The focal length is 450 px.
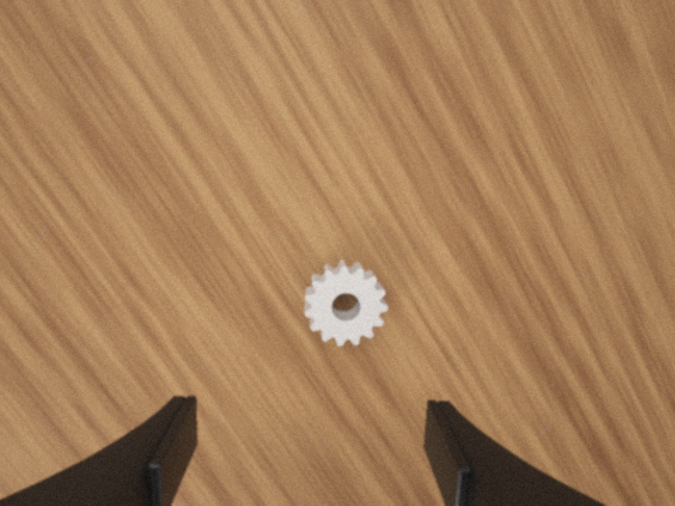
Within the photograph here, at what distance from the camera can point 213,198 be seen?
0.188 m

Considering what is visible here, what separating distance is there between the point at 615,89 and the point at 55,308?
258mm

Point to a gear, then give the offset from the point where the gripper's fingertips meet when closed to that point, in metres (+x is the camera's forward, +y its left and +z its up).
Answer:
(353, 316), offset (0.071, -0.014, 0.018)

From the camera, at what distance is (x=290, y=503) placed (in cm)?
21.9

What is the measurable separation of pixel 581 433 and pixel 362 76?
198 millimetres

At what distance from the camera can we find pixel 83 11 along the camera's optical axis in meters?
0.170

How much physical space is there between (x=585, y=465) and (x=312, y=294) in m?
0.166

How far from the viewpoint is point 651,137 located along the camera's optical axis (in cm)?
19.5

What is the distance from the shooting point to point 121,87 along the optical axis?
6.95 inches

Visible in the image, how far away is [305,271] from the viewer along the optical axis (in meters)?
0.197

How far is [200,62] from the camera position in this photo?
0.579ft

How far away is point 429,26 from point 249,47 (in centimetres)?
7.3

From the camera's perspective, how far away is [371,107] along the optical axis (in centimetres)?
18.5

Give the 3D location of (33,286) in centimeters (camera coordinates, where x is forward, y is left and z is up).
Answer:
(19.0, 13.3, -1.4)

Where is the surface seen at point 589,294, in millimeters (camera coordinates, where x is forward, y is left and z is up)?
(208, -115, -19)
